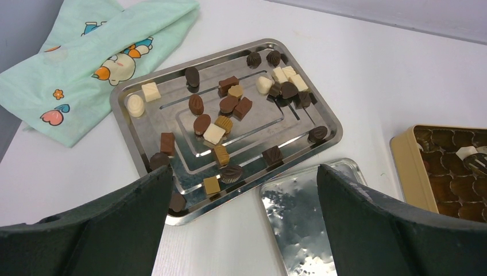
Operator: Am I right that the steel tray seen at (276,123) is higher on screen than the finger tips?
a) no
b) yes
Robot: b)
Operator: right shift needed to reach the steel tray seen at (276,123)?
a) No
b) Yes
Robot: b)
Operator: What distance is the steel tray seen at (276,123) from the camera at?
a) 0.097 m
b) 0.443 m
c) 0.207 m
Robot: b)
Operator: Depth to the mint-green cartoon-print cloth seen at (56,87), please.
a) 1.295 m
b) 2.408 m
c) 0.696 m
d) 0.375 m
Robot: d)
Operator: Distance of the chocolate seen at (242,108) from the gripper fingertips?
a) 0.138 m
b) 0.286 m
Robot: b)
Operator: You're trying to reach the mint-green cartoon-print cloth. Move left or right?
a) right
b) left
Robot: b)
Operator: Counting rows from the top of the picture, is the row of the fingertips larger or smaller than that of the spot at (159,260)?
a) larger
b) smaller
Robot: b)
